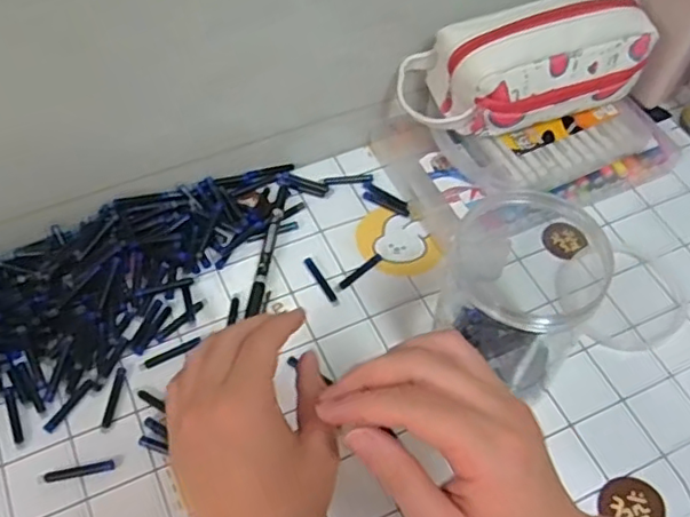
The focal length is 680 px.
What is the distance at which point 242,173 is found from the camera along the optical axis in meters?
0.634

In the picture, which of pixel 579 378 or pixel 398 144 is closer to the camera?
pixel 579 378

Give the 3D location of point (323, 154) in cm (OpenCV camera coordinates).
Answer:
(-2.1, -10.0, 66.0)

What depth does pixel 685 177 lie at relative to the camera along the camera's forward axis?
668 millimetres

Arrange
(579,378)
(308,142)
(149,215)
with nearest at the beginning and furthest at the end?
1. (579,378)
2. (149,215)
3. (308,142)

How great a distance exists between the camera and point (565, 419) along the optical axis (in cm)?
51.8

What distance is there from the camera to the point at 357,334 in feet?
1.813

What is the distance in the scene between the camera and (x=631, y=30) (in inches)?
23.03

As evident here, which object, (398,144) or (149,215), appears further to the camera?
(398,144)

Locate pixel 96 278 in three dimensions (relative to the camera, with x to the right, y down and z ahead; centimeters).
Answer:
(-20.0, 1.6, 55.3)

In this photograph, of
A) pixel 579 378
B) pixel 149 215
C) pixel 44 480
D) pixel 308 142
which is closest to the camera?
pixel 44 480

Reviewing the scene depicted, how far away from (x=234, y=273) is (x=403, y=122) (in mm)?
220

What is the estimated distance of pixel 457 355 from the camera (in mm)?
352

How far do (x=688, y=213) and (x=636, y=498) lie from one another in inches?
11.59

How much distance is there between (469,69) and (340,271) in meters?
0.199

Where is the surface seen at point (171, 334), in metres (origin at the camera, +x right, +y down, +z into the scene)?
(-0.139, 0.061, 0.548)

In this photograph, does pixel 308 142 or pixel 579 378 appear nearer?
pixel 579 378

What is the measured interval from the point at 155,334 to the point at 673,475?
411 mm

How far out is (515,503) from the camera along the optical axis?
31.2 centimetres

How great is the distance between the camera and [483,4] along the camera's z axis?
64.2cm

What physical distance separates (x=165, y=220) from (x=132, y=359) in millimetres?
126

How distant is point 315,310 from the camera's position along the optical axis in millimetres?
565

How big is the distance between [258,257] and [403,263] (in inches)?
4.98
